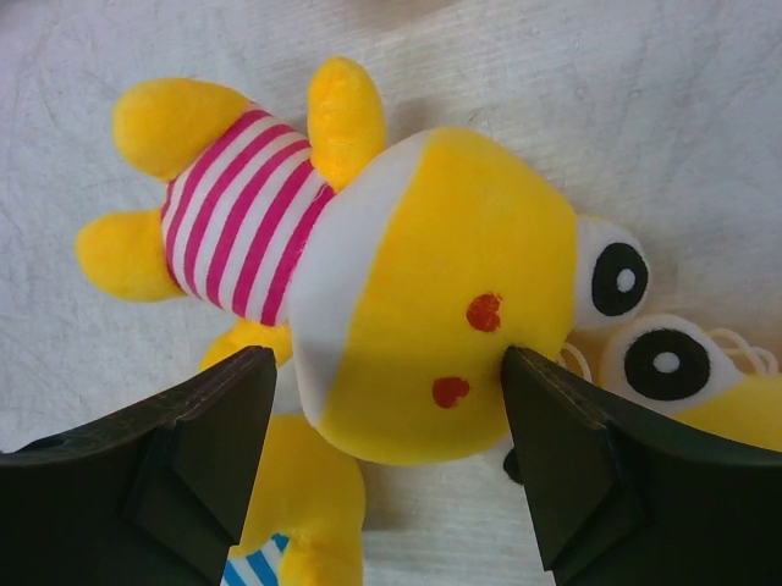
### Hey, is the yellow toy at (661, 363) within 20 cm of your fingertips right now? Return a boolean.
true

